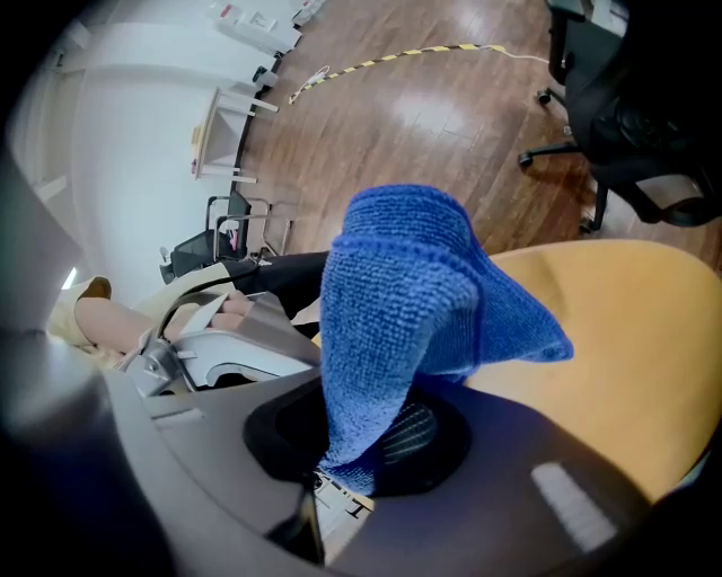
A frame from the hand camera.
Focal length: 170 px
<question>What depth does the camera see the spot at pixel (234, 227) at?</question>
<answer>117.3 cm</answer>
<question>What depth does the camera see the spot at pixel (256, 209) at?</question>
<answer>169.8 cm</answer>
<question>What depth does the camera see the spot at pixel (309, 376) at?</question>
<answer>7.8 cm</answer>
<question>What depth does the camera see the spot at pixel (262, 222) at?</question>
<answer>170.7 cm</answer>
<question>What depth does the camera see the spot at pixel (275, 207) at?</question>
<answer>152.2 cm</answer>
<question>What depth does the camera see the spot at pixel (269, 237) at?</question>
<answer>166.3 cm</answer>
